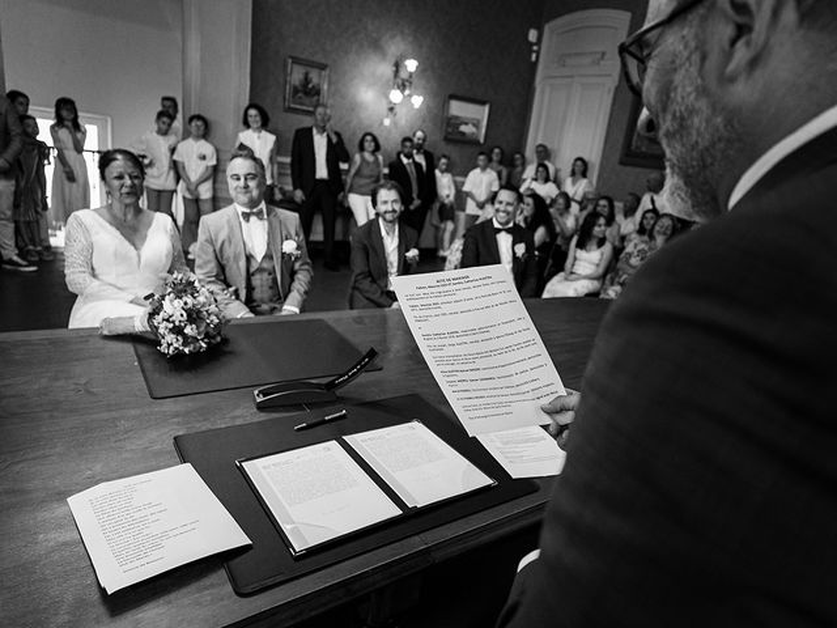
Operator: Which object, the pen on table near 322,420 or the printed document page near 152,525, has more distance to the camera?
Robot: The pen on table is further away.
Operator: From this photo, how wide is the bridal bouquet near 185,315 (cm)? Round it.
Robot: I'd estimate 21 centimetres.
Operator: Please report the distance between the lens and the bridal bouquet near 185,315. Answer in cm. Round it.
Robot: That's 176 centimetres.
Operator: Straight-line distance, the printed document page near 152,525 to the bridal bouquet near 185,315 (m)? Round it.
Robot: It's about 0.75 metres.
